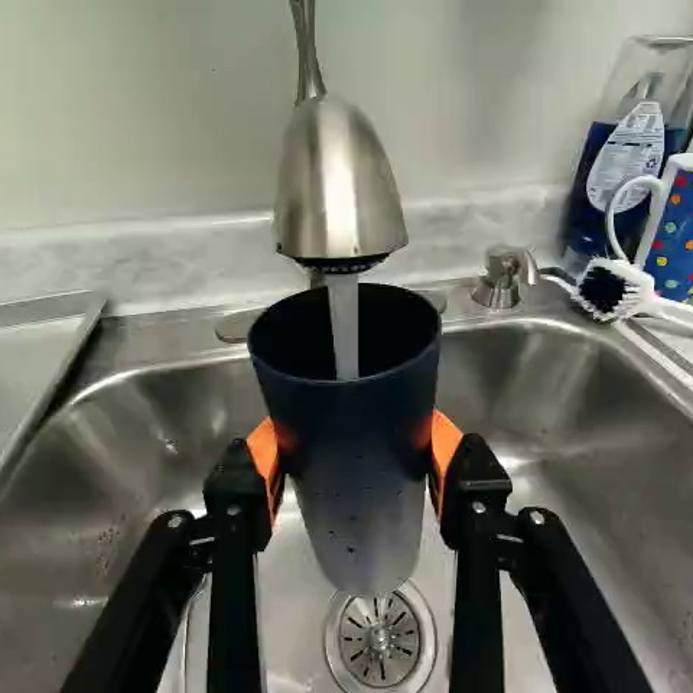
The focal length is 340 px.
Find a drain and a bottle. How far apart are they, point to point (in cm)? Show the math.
Drain: at (378, 643), depth ≈ 34.1 cm
Bottle: at (638, 126), depth ≈ 34.1 cm
Offset across the image ≈ 58.4 cm
Depth offset = 34.1 - 34.1 = 0.0 cm
Total distance = √(offset across the image² + depth offset²) = √(58.4² + 0.0²) = 58.4 cm
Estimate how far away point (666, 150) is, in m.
0.349
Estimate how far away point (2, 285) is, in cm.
38.3
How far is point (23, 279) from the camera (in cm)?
38.4
